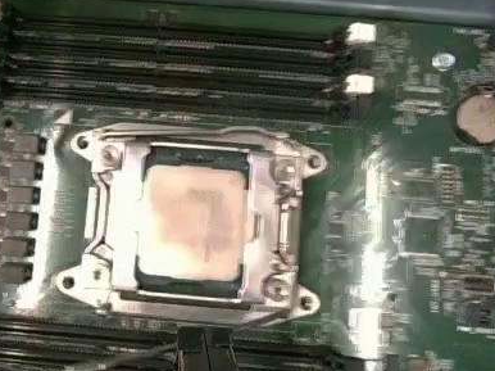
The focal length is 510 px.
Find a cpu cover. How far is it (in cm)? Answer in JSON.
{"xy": [286, 227], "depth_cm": 19.7}
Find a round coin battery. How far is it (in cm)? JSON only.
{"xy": [481, 114], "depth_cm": 20.1}
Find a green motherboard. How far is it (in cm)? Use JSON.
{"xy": [435, 227], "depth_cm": 20.2}
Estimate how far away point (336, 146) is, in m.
0.207
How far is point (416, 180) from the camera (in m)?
0.205
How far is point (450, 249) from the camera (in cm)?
20.1
